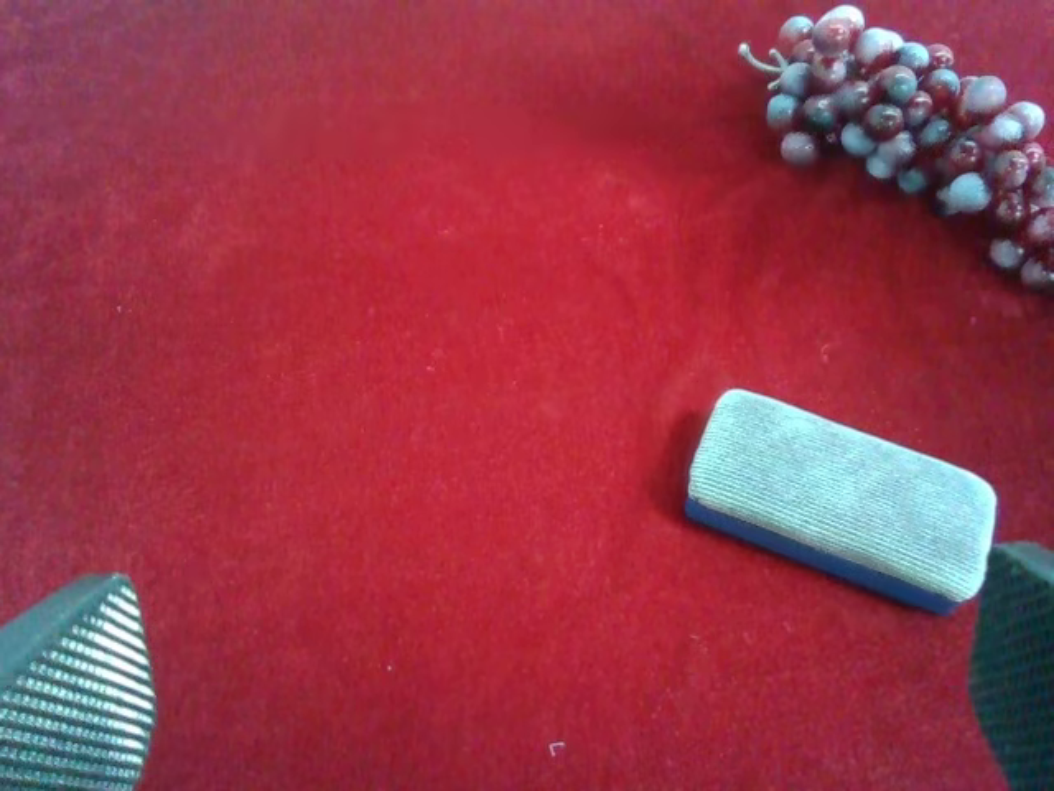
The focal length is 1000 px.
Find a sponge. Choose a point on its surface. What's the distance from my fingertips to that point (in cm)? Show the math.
Where the fingertips would meet: at (563, 631), depth ≈ 12.0 cm
Sponge: at (842, 493), depth ≈ 38.8 cm
Forward = object depth − fingertip depth = 38.8 − 12.0 = 26.8 cm
Right of the fingertips ≈ 11.5 cm
Down from the fingertips ≈ 0.9 cm
Total distance = √(forward² + right² + down²) = √(26.8² + 11.5² + 0.9²) = 29.2 cm
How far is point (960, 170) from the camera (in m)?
0.480
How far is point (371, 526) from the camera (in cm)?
40.1
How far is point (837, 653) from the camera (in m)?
0.381
